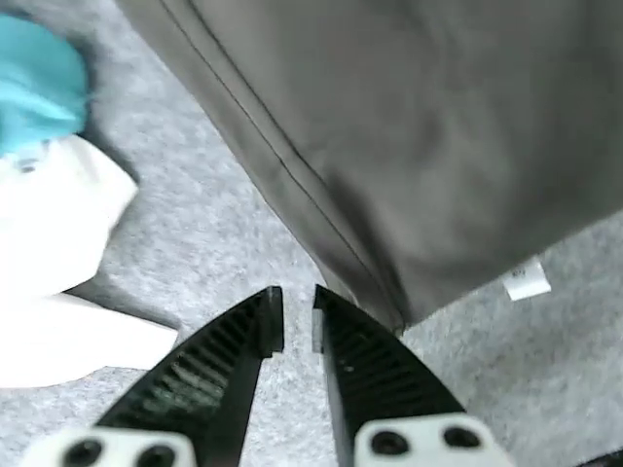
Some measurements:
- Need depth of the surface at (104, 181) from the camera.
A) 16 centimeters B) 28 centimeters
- A
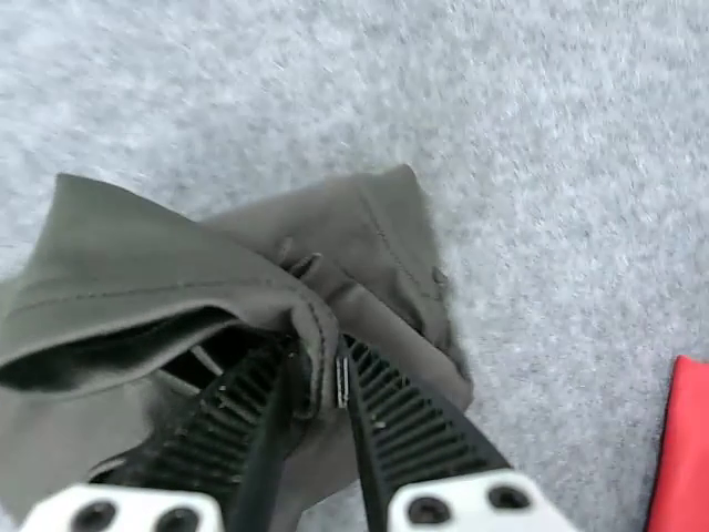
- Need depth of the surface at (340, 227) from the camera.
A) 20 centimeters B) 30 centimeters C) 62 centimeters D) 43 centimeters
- A
